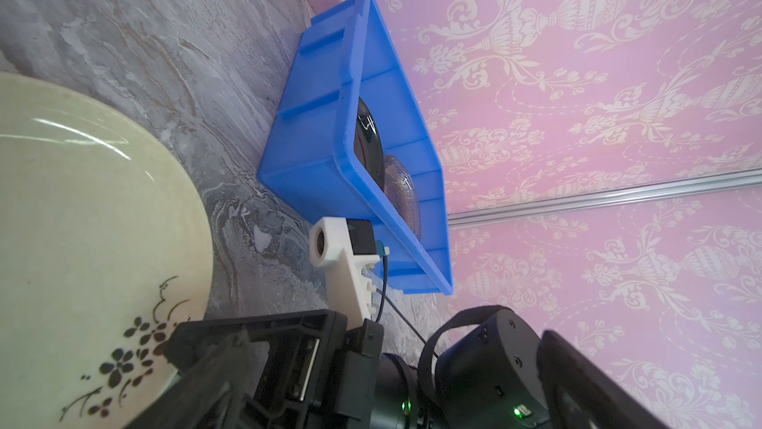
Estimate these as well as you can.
What left-right shift would put the TCP in line with the blue bin at x=312, y=172? -> 6.4 centimeters left
Which way must you shift to be aligned with the cream plate at x=94, y=255: left or right? -> left
Is the dark motif at x=129, y=362 positioned to the left or right of the gripper in this frame? -> left
In the approach direction, what's the distance between the fingertips and the dark motif at x=129, y=362? -> 3.0 centimeters
on the wrist cam picture how far up or down is the dark motif at x=129, y=362 from where the fingers aim -> 5.4 centimeters down
How far does the hand need to go straight ahead to be even with the cream plate at x=94, y=255? -> 5.1 centimeters
